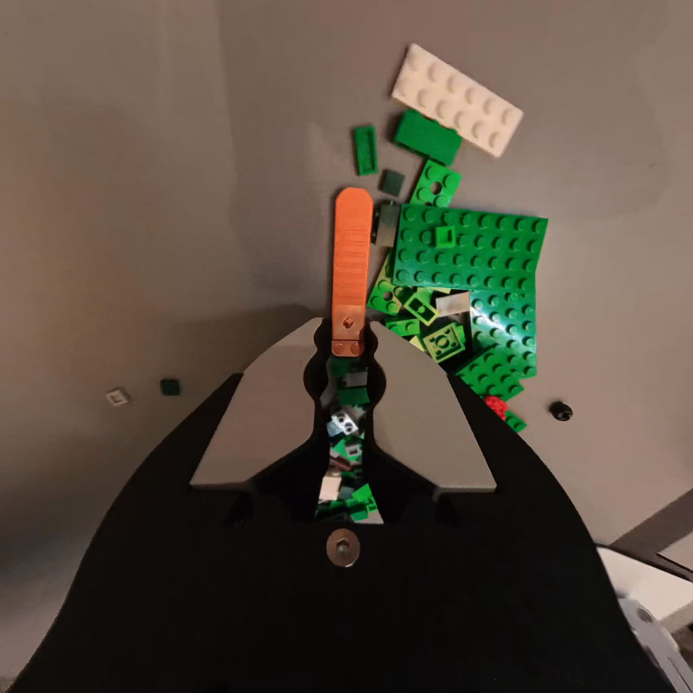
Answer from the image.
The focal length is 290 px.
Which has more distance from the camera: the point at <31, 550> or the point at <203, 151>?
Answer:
The point at <31, 550>
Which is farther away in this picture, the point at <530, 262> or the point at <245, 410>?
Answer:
The point at <530, 262>
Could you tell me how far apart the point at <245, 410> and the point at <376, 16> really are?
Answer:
Approximately 13.7 centimeters
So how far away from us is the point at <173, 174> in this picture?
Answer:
Approximately 11.5 centimeters
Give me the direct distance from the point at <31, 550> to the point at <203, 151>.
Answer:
Approximately 28.2 centimeters
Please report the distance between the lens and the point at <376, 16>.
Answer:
Approximately 10.0 centimeters
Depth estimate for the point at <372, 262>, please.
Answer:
Approximately 13.2 centimeters
